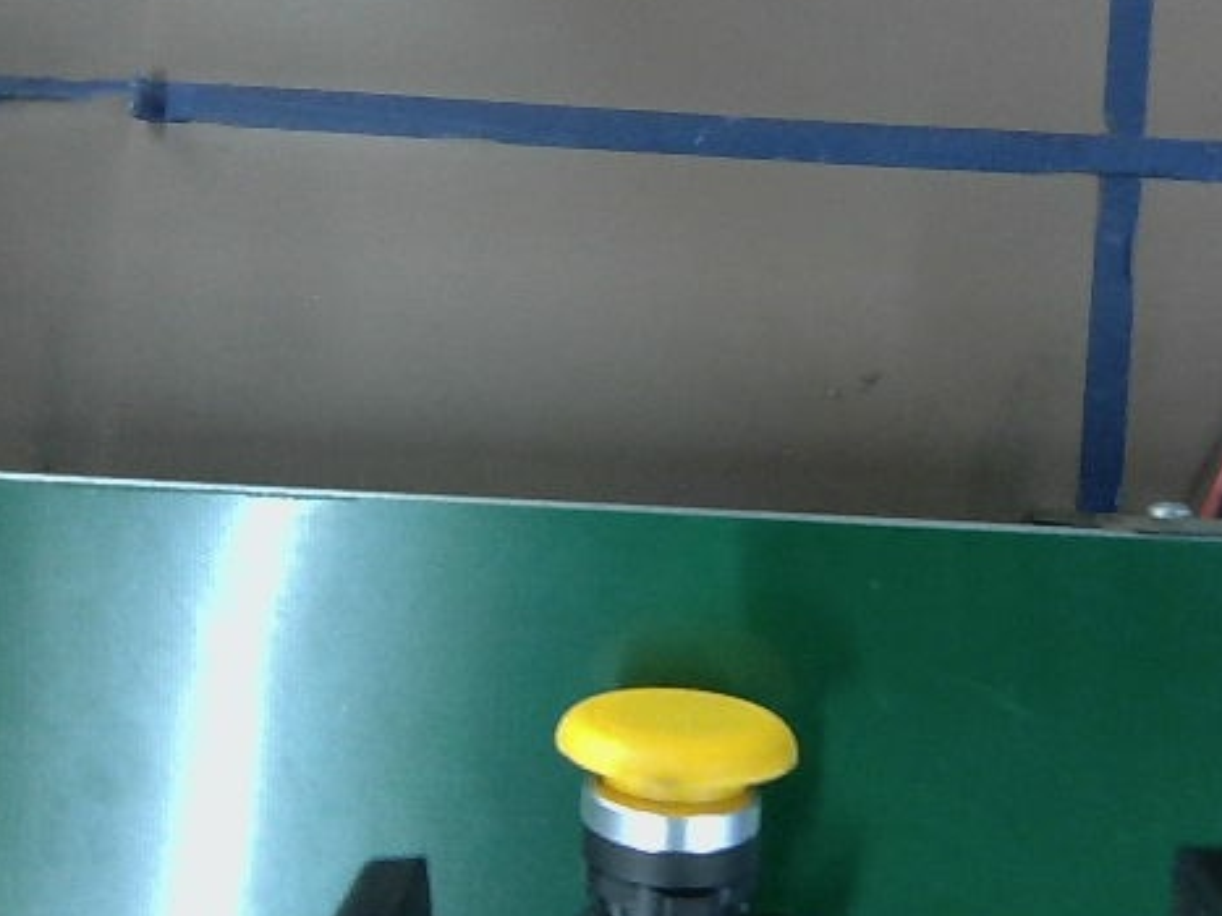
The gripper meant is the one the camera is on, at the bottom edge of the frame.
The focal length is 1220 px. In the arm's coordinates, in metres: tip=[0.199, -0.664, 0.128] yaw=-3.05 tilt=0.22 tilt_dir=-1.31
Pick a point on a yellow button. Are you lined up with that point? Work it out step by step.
Yellow button: pixel (679, 749)
Where the gripper would land: (784, 796)
Error right in the image ≈ -0.017 m
Error up in the image ≈ 0.012 m
Image right, in the arm's axes = (cos(yaw), sin(yaw)) = (cos(-3.05), sin(-3.05)) = (-0.996, -0.091)
Image up, in the arm's axes = (-sin(yaw), cos(yaw)) = (0.091, -0.996)
Move = error right · image right + error up · image up = -0.017 · (-0.996, -0.091) + 0.012 · (0.091, -0.996) = (0.018, -0.010) m
New position = tip + move = (0.199, -0.664) + (0.018, -0.010) = (0.217, -0.674) m
Distance to move = √(0.018² + (-0.010)²) = 0.021 m
Lined up (within 0.02 m)? 0.021 ≥ 0.02, so no
